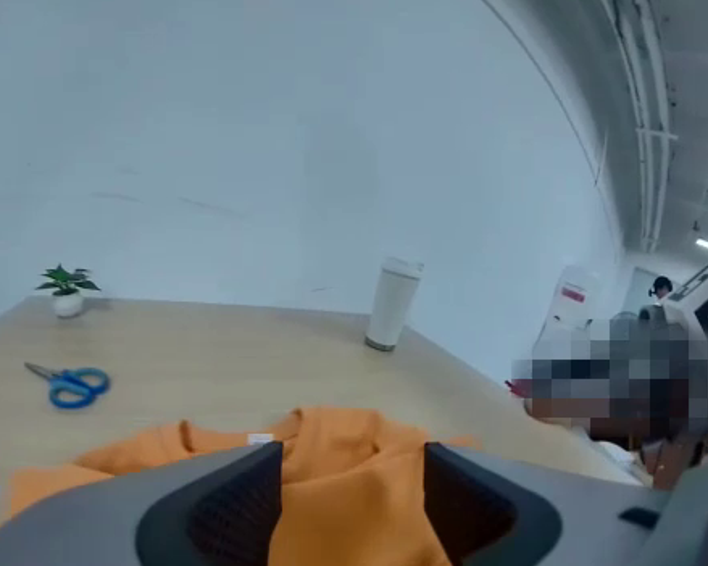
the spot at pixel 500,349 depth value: 131.4 centimeters
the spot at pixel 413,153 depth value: 68.0 centimeters
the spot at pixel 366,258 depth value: 69.8 centimeters
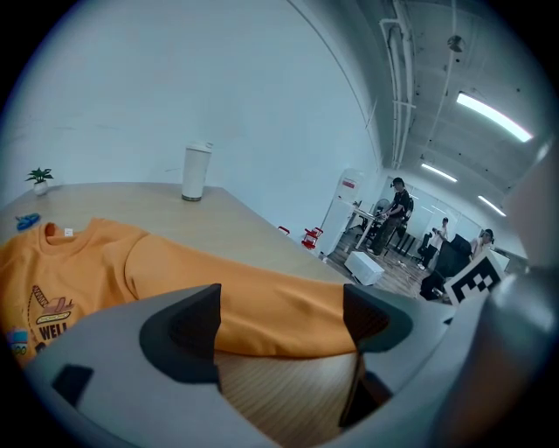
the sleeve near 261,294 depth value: 16.7 centimeters
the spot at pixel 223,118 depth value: 49.3 centimeters
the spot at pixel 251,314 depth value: 13.9 centimeters
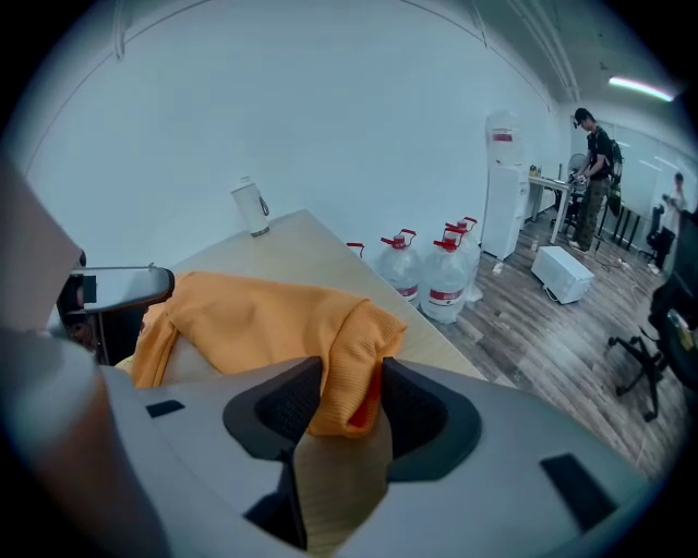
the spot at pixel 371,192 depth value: 82.4 centimeters
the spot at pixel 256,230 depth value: 50.9 centimeters
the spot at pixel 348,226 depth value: 87.4 centimeters
